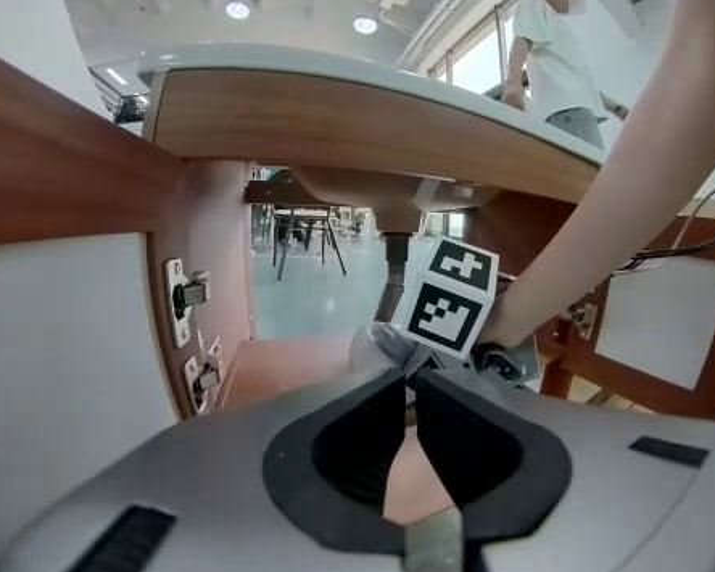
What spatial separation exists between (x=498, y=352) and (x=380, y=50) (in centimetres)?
729.4

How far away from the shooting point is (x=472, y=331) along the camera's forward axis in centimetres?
18.8

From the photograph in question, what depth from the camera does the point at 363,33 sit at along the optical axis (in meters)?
4.111

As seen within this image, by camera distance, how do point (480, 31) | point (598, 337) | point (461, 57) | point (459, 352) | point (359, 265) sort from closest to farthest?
point (459, 352) → point (598, 337) → point (359, 265) → point (480, 31) → point (461, 57)

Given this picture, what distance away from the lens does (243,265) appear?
0.496 m

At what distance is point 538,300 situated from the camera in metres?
0.187

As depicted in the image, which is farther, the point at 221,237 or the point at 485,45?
the point at 485,45

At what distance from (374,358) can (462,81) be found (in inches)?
215.80

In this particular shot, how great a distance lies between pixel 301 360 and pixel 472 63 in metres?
5.462

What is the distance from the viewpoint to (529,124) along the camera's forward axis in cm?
19.2

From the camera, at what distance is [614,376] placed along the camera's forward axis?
0.795 ft

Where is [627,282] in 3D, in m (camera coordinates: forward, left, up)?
(0.225, -0.385, -0.011)

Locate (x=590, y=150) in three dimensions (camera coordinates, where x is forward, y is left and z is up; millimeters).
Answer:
(218, -331, 191)

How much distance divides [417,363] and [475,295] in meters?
0.101

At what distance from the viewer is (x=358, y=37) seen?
13.885 ft

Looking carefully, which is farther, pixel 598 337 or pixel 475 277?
pixel 598 337

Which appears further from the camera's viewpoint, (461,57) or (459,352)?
(461,57)

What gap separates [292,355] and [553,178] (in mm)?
466

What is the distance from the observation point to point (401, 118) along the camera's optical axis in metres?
0.171

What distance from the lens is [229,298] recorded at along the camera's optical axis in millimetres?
378

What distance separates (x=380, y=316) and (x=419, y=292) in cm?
28.6

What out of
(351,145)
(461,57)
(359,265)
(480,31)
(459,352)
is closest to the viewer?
(351,145)

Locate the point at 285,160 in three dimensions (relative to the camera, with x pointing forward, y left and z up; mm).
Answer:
(167, 56, 91)
